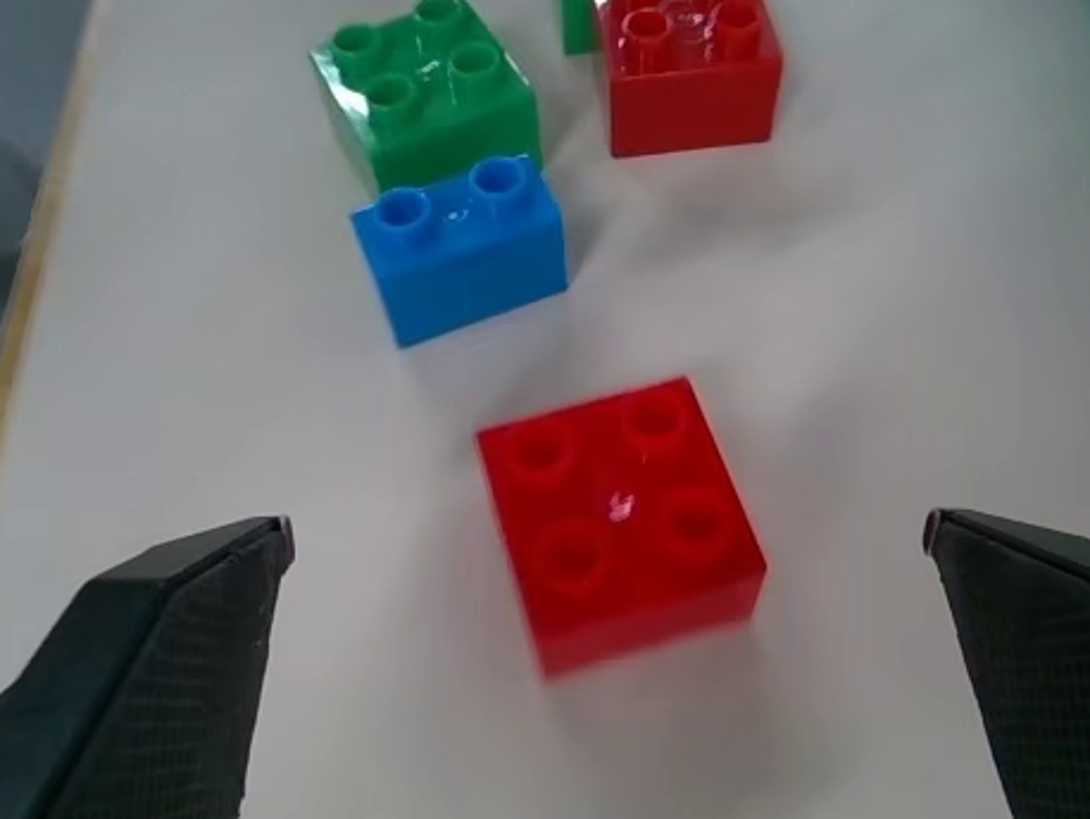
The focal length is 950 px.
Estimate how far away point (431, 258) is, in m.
0.152
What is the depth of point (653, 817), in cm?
12.9
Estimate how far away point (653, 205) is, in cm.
18.6
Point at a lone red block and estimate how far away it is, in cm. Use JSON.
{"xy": [619, 517], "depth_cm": 12.4}
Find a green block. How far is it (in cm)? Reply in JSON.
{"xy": [429, 86], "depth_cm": 17.0}
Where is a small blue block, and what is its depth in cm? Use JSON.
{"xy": [458, 248], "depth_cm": 15.3}
